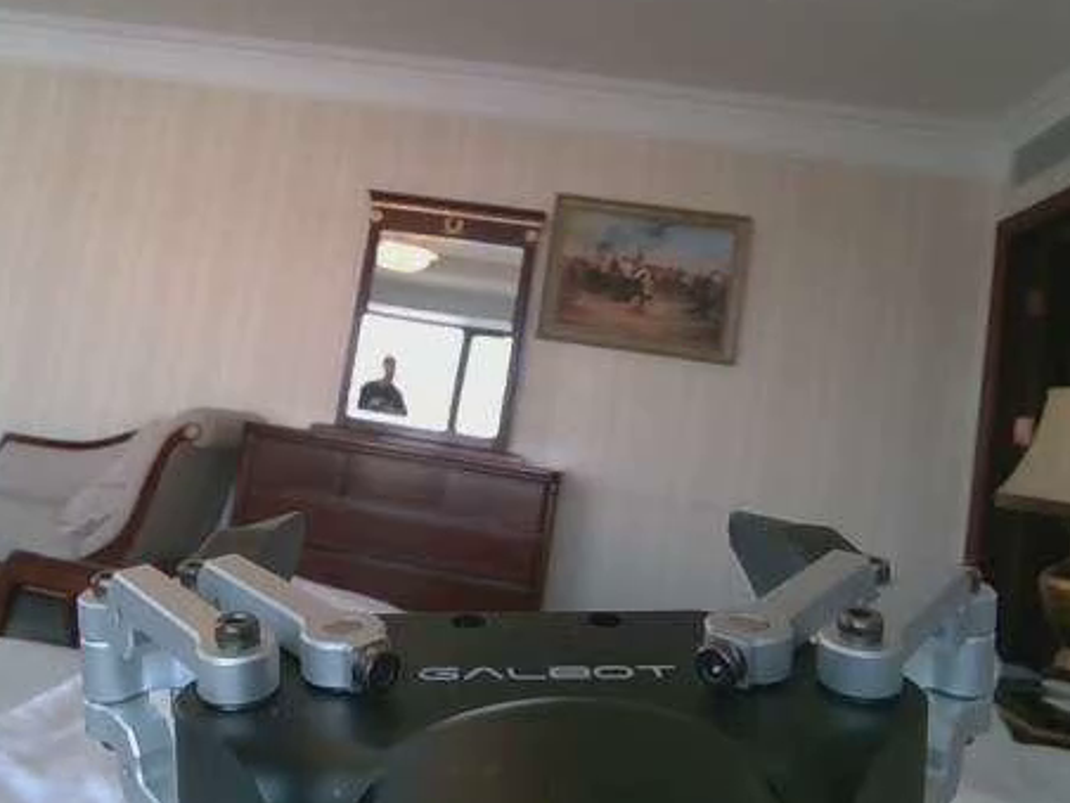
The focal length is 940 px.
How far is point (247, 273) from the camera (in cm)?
387.1
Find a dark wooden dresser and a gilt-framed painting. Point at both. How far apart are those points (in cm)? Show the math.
Dark wooden dresser: at (420, 524), depth ≈ 323.8 cm
Gilt-framed painting: at (645, 280), depth ≈ 372.9 cm
Difference in the image plane ≈ 122.8 cm
Depth difference = 372.9 − 323.8 = 49.1 cm
Straight-line distance = √(difference in the image plane² + depth difference²) = √(122.8² + 49.1²) = 132.3 cm
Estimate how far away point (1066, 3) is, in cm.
276.2
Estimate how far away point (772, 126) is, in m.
3.77
